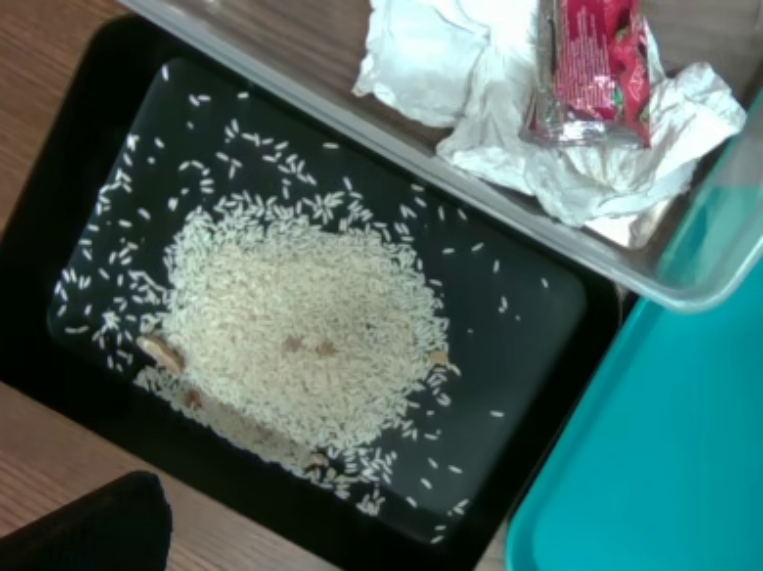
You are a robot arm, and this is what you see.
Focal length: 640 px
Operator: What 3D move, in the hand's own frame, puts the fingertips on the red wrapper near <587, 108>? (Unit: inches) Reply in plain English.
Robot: Move 1.8 inches right, 0.9 inches up and 7.6 inches forward.
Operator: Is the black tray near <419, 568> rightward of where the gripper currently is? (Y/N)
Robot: N
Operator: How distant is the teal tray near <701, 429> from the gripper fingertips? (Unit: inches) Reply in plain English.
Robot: It's 10.3 inches.
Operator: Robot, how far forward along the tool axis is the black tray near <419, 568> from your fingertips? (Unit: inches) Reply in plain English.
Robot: Estimated 6.3 inches.
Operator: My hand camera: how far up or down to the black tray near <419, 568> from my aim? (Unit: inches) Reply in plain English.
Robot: Move 8.1 inches down.
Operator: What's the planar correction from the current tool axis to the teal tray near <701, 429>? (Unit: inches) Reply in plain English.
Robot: The alignment correction needed for the teal tray near <701, 429> in the gripper's own frame is 4.5 inches right and 5.4 inches down.
